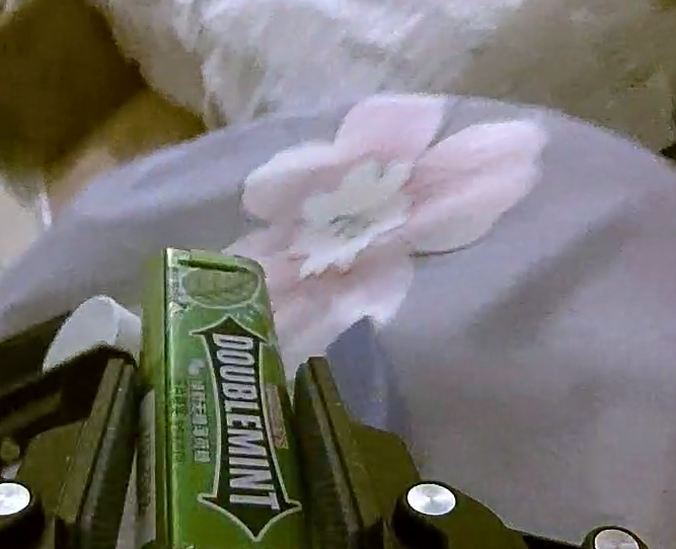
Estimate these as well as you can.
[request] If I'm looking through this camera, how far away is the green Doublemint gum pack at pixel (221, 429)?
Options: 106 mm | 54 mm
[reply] 106 mm
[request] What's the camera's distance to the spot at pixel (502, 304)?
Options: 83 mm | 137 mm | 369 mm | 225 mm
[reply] 225 mm
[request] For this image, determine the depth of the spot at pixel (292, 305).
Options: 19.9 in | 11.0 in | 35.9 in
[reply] 11.0 in
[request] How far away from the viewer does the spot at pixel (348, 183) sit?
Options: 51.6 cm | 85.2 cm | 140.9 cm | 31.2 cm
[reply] 31.2 cm
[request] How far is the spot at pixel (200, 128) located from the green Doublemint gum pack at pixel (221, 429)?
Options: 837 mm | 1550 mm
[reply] 1550 mm
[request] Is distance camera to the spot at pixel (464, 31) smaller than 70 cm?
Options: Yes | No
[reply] Yes
